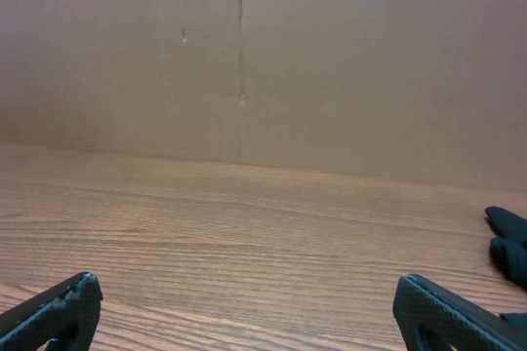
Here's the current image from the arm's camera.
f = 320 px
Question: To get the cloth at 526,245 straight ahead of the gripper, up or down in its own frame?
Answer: It's down in the gripper's frame.

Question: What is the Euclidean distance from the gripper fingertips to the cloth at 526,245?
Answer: 0.414 m away.

